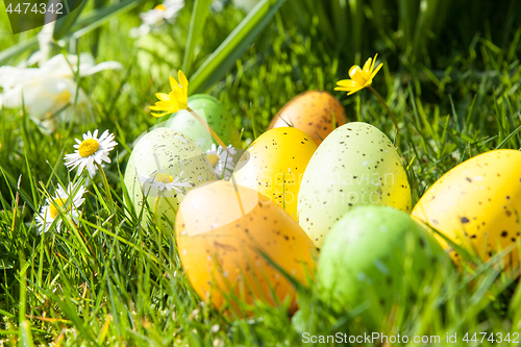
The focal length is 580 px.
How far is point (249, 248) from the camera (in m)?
0.203
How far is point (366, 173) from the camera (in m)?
0.222
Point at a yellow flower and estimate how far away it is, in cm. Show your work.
Location: (358, 77)
Opposite edges: (336, 90), (382, 63)
Apparent span = sqrt((382 - 336)^2 + (90 - 63)^2) = 53 px
Real span ≈ 2.3 cm
Depth = focal length * real span / apparent span = 580 * 2.3 / 53 = 25.2 cm
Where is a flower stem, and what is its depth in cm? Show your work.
Location: (389, 113)
Opposite edges: (370, 85), (398, 143)
Apparent span = sqrt((398 - 370)^2 + (143 - 85)^2) = 64 px
Real span ≈ 2.7 cm
Depth = focal length * real span / apparent span = 580 * 2.7 / 64 = 24.5 cm
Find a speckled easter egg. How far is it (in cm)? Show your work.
Location: (241, 246)
Opposite edges: (180, 207), (305, 283)
Apparent span = sqrt((305 - 180)^2 + (283 - 207)^2) = 146 px
Real span ≈ 5.2 cm
Depth = focal length * real span / apparent span = 580 * 5.2 / 146 = 20.7 cm
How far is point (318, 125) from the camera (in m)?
0.286
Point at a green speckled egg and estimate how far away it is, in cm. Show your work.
Location: (376, 262)
Opposite edges: (320, 288), (431, 236)
Apparent span = sqrt((431 - 320)^2 + (288 - 236)^2) = 123 px
Real span ≈ 4.0 cm
Depth = focal length * real span / apparent span = 580 * 4.0 / 123 = 18.9 cm
